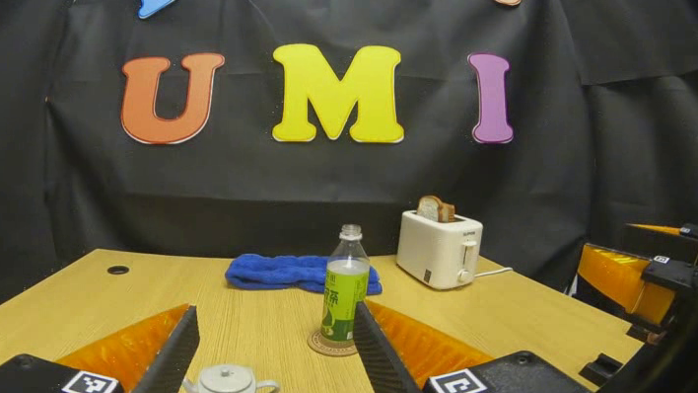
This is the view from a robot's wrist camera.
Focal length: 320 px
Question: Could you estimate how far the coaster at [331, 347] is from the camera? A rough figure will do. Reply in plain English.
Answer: In this image, the depth of the coaster at [331, 347] is roughly 41cm.

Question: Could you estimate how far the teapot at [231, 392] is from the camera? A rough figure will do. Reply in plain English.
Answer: In this image, the depth of the teapot at [231, 392] is roughly 22cm.

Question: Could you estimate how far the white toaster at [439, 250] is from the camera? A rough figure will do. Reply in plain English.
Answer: In this image, the depth of the white toaster at [439, 250] is roughly 61cm.

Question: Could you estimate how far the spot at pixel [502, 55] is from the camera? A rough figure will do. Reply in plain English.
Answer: In this image, the depth of the spot at pixel [502, 55] is roughly 78cm.

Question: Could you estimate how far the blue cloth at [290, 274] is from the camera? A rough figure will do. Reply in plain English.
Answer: In this image, the depth of the blue cloth at [290, 274] is roughly 62cm.

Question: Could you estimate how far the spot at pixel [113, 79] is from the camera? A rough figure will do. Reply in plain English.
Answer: In this image, the depth of the spot at pixel [113, 79] is roughly 66cm.

